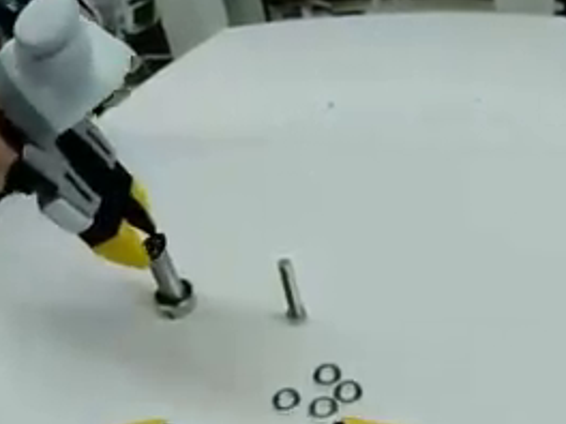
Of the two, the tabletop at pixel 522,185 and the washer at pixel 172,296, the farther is the tabletop.
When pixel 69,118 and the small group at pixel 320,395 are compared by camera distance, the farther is the small group at pixel 320,395.
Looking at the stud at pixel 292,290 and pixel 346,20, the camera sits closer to the stud at pixel 292,290.
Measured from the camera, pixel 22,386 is 33.3 cm away.
